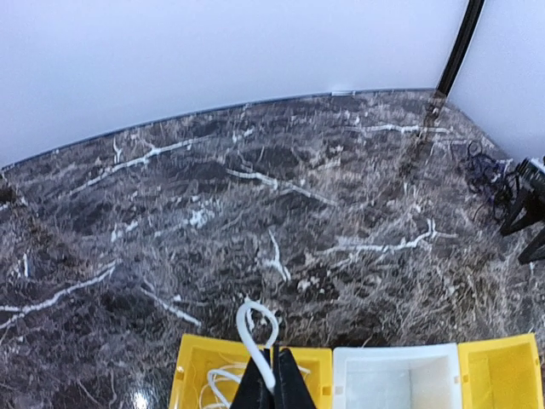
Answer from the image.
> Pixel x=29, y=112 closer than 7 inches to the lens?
nope
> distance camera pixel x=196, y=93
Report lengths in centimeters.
about 53.1 centimeters
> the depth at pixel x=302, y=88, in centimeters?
about 60.3 centimeters
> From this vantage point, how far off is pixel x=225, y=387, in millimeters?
about 242 millimeters
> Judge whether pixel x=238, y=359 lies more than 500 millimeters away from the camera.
nope
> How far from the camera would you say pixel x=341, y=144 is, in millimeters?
about 487 millimeters
